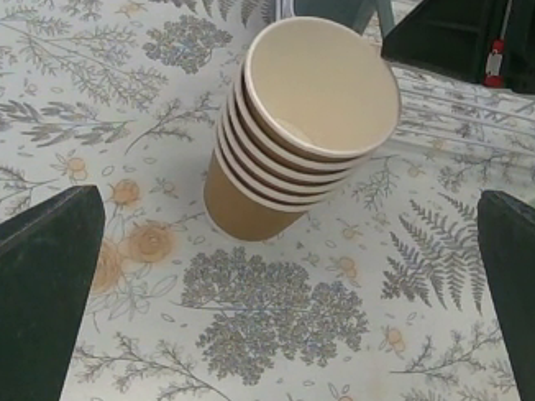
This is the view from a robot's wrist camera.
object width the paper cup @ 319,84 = 86 mm.
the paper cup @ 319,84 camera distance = 358 mm.
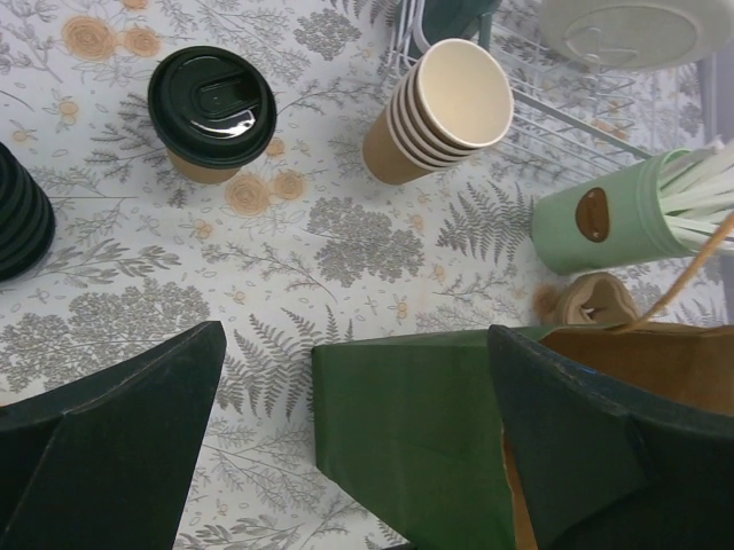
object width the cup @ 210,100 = 82 mm.
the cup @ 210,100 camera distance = 308 mm.
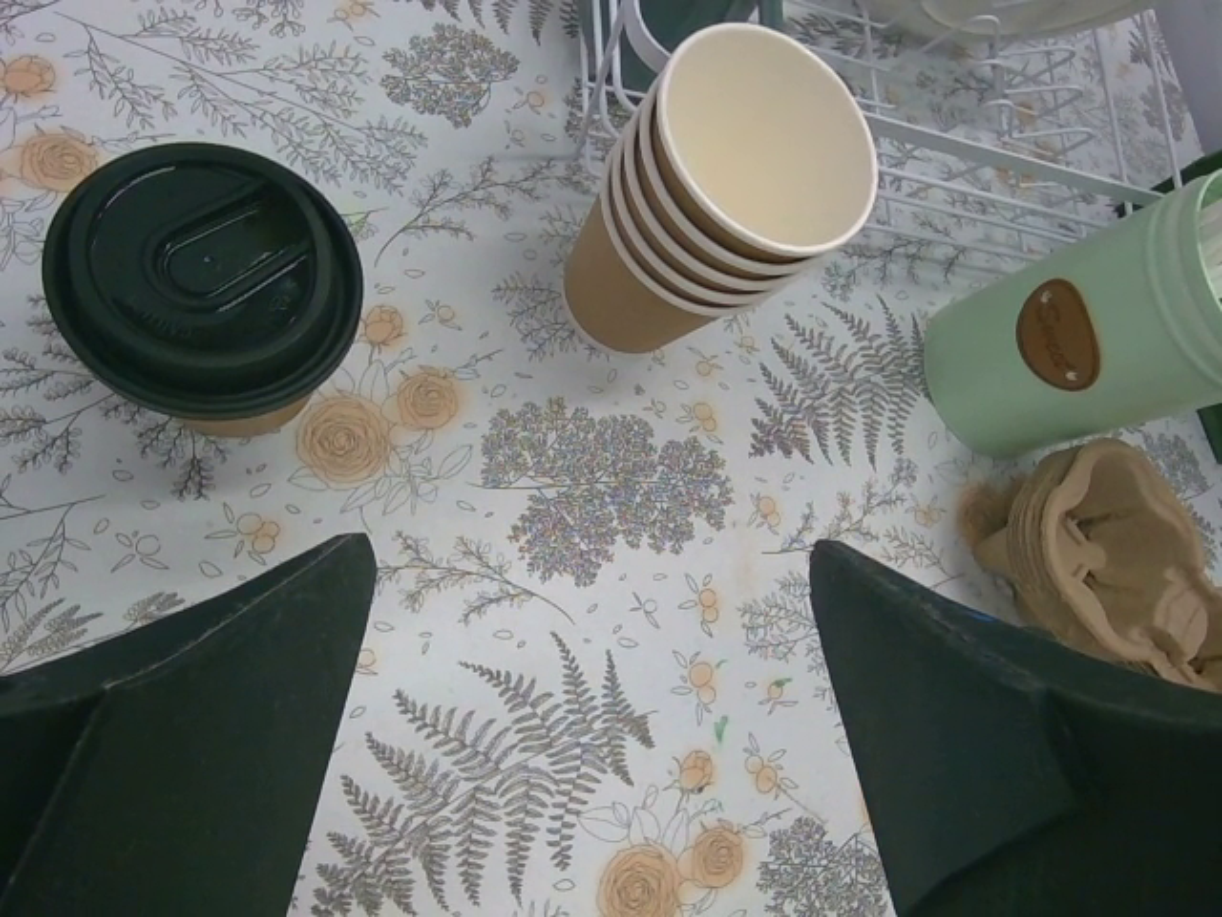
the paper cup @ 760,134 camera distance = 257 mm.
